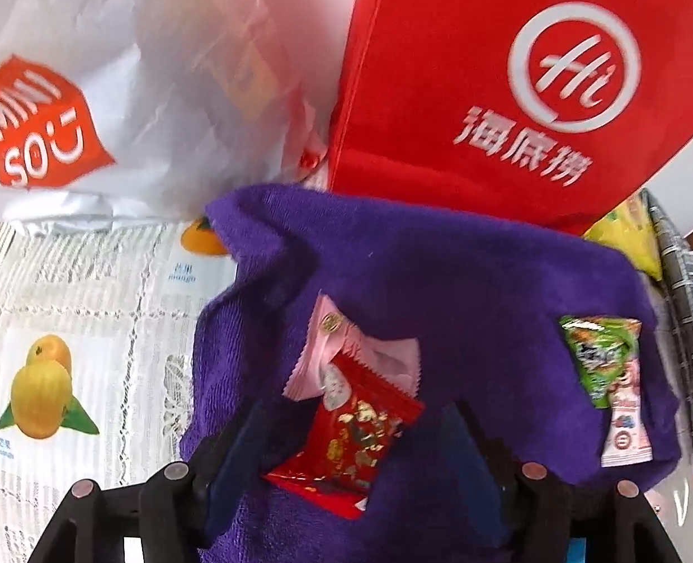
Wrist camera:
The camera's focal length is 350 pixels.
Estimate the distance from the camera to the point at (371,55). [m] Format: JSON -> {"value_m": 0.142}
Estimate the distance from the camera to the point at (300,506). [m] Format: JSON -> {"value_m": 0.128}
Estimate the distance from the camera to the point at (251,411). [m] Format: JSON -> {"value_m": 0.097}
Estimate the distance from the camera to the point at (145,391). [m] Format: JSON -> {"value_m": 0.154}
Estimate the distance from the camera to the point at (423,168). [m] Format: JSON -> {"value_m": 0.207}
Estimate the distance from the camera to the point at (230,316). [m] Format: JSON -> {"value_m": 0.145}
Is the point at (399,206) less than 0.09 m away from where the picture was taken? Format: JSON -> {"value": false}
